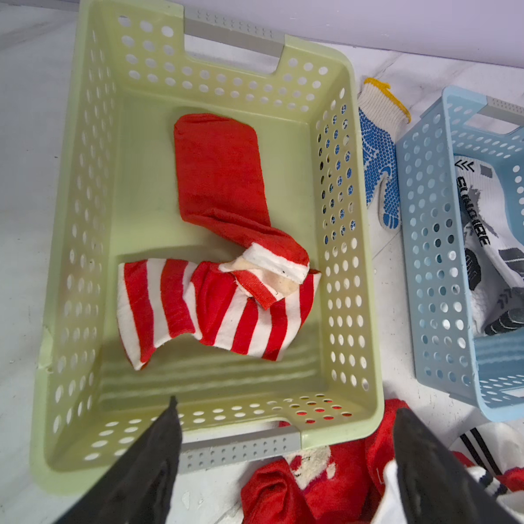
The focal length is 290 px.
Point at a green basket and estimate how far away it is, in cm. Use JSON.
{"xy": [139, 82], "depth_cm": 26.8}
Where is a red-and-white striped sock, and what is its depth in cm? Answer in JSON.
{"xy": [177, 297], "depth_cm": 21.3}
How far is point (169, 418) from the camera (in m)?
0.085
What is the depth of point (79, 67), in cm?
18.7
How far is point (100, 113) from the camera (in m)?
0.221
